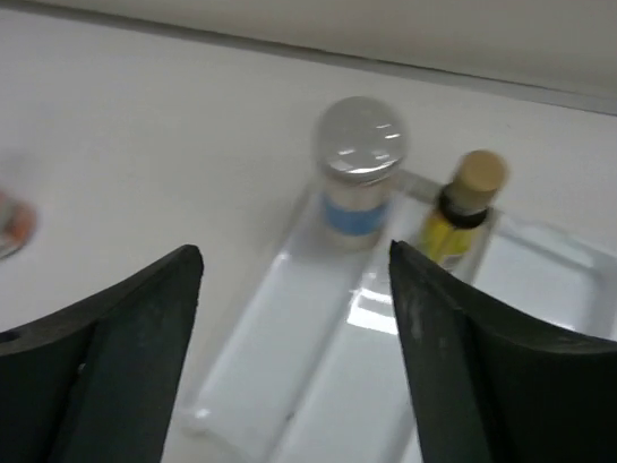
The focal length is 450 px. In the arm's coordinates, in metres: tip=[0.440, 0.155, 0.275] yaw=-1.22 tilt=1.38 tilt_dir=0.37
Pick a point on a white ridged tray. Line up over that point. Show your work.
White ridged tray: at (303, 386)
Where the gripper would land: (324, 363)
Offset right in the picture ≈ -0.017 m
Offset up in the picture ≈ -0.016 m
Picture right, in the arm's axes = (cos(yaw), sin(yaw)) = (cos(-1.22), sin(-1.22)) = (0.344, -0.939)
Picture up, in the arm's axes = (-sin(yaw), cos(yaw)) = (0.939, 0.344)
Move = offset right · picture right + offset up · picture up = -0.017 · (0.344, -0.939) + (-0.016) · (0.939, 0.344) = (-0.021, 0.010) m
Target = tip + move = (0.440, 0.155) + (-0.021, 0.010) = (0.419, 0.165) m
Distance to move = √((-0.021)² + 0.010²) = 0.023 m
Lined up before the move (within 0.02 m)? 0.023 ≥ 0.02, so no
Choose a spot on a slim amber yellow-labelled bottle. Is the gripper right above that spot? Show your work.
Slim amber yellow-labelled bottle: at (455, 220)
Where the gripper would land: (324, 363)
Offset right in the picture ≈ 0.091 m
Offset up in the picture ≈ 0.072 m
Picture right, in the arm's axes = (cos(yaw), sin(yaw)) = (cos(-1.22), sin(-1.22)) = (0.344, -0.939)
Picture up, in the arm's axes = (-sin(yaw), cos(yaw)) = (0.939, 0.344)
Move = offset right · picture right + offset up · picture up = 0.091 · (0.344, -0.939) + 0.072 · (0.939, 0.344) = (0.099, -0.061) m
Target = tip + move = (0.440, 0.155) + (0.099, -0.061) = (0.539, 0.094) m
Distance to move = √(0.099² + (-0.061)²) = 0.116 m
Lined up (within 0.02 m)? 0.116 ≥ 0.02, so no
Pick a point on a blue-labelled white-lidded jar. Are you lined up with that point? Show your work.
Blue-labelled white-lidded jar: at (361, 145)
Where the gripper would land: (324, 363)
Offset right in the picture ≈ 0.031 m
Offset up in the picture ≈ 0.102 m
Picture right, in the arm's axes = (cos(yaw), sin(yaw)) = (cos(-1.22), sin(-1.22)) = (0.344, -0.939)
Picture up, in the arm's axes = (-sin(yaw), cos(yaw)) = (0.939, 0.344)
Move = offset right · picture right + offset up · picture up = 0.031 · (0.344, -0.939) + 0.102 · (0.939, 0.344) = (0.106, 0.006) m
Target = tip + move = (0.440, 0.155) + (0.106, 0.006) = (0.546, 0.161) m
Distance to move = √(0.106² + 0.006²) = 0.106 m
Lined up (within 0.02 m)? 0.106 ≥ 0.02, so no
